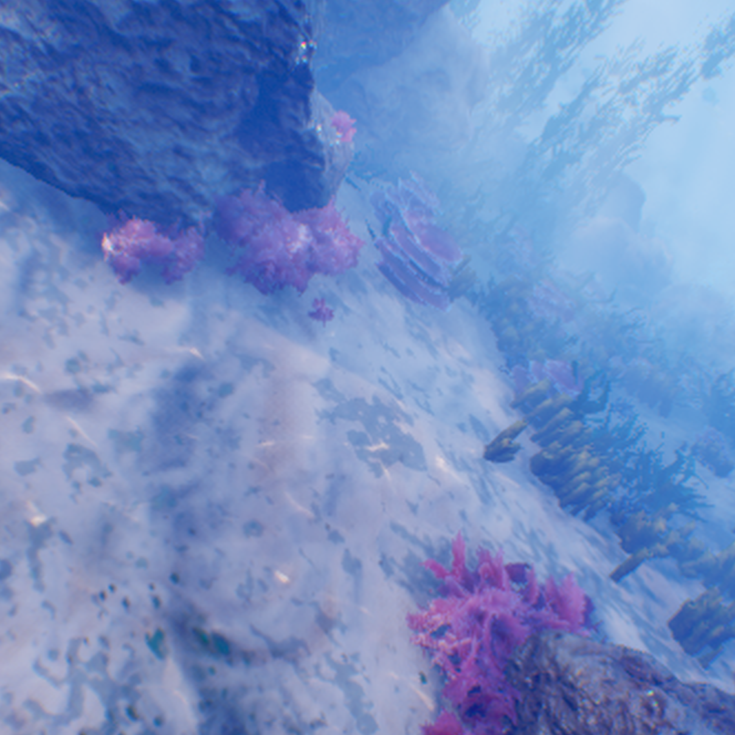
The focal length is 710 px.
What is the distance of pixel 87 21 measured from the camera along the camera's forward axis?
649cm

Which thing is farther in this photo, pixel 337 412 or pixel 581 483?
pixel 581 483

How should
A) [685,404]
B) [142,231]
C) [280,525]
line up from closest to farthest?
[280,525], [142,231], [685,404]

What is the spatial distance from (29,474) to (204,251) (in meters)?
3.25

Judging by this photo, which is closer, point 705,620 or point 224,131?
point 224,131

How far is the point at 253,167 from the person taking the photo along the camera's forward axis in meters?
8.34

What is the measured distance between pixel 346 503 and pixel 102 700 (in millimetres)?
2964

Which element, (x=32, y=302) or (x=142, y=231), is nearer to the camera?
(x=32, y=302)

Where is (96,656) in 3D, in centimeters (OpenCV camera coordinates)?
(-180, 194, 458)

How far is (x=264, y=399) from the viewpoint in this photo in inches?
285

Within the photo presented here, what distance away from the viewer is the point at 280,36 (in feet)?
22.1

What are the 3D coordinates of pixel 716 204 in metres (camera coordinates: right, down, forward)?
(30.93, -14.12, 63.94)

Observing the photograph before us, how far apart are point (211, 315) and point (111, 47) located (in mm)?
2567

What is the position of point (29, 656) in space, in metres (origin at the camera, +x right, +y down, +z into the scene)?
(-2.13, 1.83, 4.35)

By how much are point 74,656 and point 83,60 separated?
5099 millimetres

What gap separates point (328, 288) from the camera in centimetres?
954

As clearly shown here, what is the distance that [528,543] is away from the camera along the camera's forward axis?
8103mm

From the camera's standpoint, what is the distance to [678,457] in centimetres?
1211

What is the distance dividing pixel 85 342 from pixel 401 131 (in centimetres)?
904

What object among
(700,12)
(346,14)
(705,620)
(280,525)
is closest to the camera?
(280,525)

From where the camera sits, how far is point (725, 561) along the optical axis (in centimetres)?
1003

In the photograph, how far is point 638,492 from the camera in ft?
37.2

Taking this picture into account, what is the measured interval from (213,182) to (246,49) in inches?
58.3
